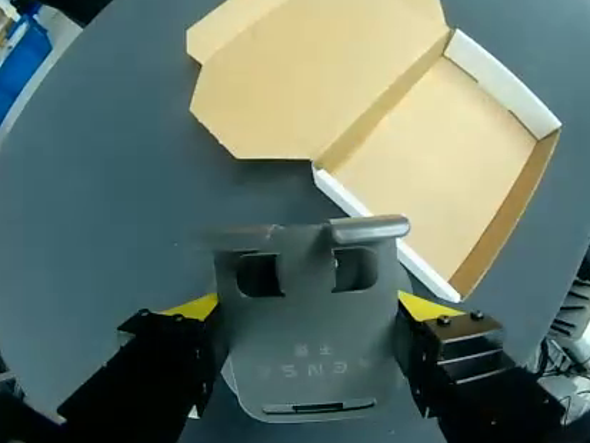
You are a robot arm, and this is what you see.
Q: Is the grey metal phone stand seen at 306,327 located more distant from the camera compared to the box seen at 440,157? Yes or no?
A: No.
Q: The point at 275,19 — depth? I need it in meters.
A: 0.233 m or so.
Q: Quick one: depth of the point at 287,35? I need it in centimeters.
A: 22.8 cm from the camera.
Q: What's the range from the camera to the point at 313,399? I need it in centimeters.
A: 10.2 cm from the camera.
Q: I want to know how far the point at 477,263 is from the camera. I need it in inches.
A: Estimated at 8.1 in.
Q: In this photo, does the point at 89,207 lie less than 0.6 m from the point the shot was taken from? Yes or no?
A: Yes.
